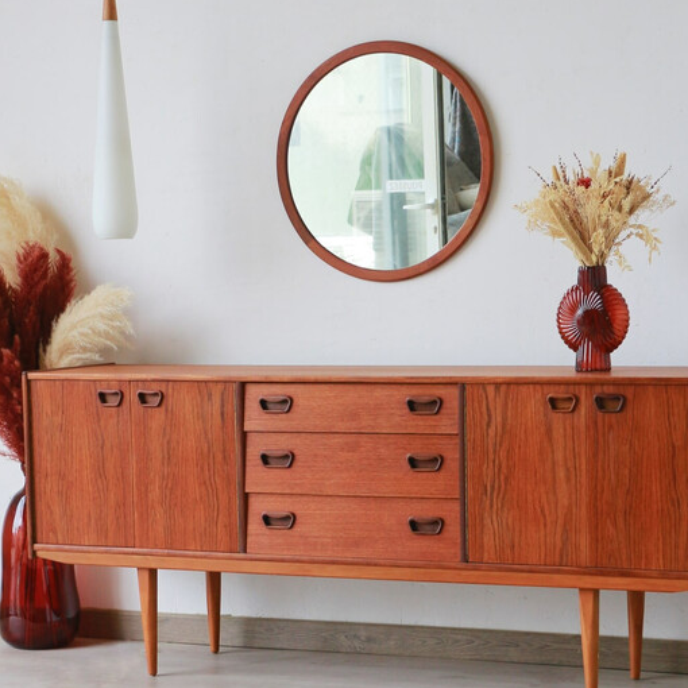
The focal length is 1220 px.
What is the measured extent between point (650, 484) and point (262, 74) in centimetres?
168

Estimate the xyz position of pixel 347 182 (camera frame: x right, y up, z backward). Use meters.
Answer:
(0.01, 0.46, -3.49)

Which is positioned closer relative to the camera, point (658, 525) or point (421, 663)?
point (658, 525)

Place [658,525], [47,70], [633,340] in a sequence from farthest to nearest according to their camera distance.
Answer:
[47,70], [633,340], [658,525]

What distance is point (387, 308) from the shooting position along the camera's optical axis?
349 cm

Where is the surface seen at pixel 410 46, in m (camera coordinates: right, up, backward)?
(0.19, 0.82, -3.40)

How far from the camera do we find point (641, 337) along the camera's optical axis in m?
3.24

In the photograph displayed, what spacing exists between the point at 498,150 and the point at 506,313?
0.45 metres

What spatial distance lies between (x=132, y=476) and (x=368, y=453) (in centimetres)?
67

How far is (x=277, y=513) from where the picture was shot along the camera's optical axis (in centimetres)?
312

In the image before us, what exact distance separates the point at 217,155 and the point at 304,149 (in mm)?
288

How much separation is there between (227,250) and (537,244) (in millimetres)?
941

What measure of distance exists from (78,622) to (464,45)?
2.09 metres

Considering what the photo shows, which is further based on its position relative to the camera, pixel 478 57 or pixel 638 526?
pixel 478 57

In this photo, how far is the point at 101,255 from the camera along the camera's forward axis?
382 centimetres

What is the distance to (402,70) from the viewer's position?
3427 millimetres

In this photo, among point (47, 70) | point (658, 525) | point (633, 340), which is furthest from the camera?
point (47, 70)

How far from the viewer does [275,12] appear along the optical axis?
358cm

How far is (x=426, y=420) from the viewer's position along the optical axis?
2.97m

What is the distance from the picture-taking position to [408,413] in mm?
2985

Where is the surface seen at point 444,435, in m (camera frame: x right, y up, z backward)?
(0.24, -0.22, -2.96)

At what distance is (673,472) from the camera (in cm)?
274
